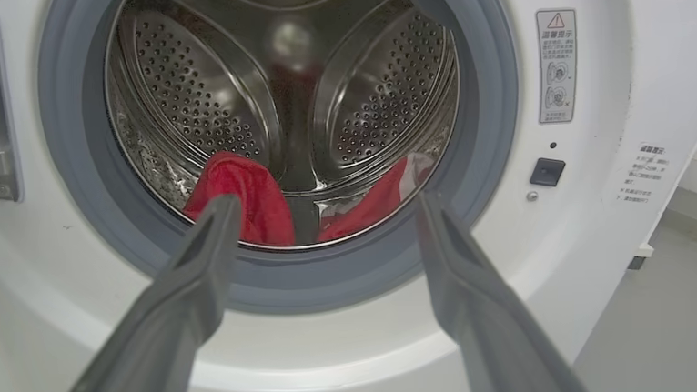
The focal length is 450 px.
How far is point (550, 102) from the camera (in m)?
0.33
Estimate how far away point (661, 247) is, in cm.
129.7
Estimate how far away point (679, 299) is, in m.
1.07
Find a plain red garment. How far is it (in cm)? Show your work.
Location: (236, 176)
Endpoints: (198, 179), (291, 218)
Apparent size = sqrt((291 - 198)**2 + (218 - 179)**2) = 101 px
Physical size ~ 11.9 cm
Distance from the camera = focal length * physical size / apparent size = 450 * 11.9 / 101 = 53.0 cm
